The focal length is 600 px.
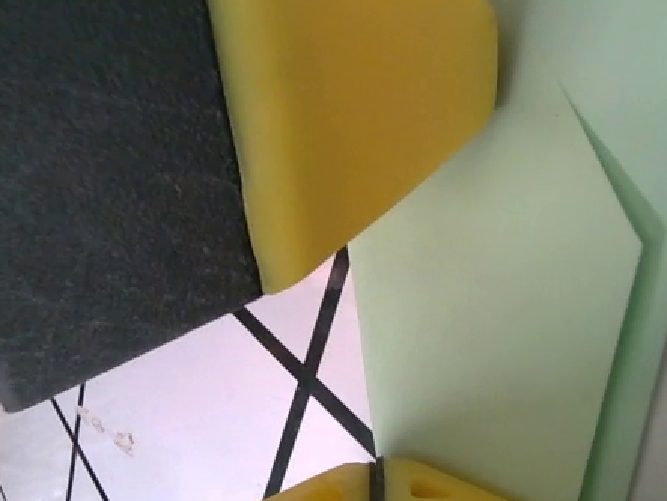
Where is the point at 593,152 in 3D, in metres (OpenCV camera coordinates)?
(0.031, -0.012, 0.069)

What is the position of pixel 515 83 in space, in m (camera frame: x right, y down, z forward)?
(0.024, -0.022, 0.077)

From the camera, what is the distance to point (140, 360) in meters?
0.169

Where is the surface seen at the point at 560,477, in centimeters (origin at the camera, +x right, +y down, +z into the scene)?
(2.9, 2.9, 7.4)

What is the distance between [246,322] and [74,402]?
0.119 meters

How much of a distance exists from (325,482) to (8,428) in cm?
26.4

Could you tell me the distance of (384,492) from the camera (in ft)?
0.252

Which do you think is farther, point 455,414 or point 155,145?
point 455,414

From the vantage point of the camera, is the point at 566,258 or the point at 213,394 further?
the point at 213,394

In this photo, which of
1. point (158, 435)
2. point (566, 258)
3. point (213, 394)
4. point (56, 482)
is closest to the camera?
point (566, 258)

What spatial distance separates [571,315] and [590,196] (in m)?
0.015

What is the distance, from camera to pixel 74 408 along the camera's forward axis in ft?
0.702

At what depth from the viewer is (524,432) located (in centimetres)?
7.8

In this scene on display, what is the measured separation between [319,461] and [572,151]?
0.239ft

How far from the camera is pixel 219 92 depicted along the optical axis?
0.169 ft

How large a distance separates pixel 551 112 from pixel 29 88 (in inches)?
2.25

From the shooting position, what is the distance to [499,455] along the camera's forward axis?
3.19 inches

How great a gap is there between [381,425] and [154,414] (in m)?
0.089

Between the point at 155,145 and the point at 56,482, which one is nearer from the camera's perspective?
the point at 155,145

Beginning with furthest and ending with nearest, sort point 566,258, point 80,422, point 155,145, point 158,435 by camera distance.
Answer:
point 80,422 → point 158,435 → point 566,258 → point 155,145

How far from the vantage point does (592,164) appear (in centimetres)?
7.0

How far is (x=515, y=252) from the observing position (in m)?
0.078

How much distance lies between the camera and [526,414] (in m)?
0.078
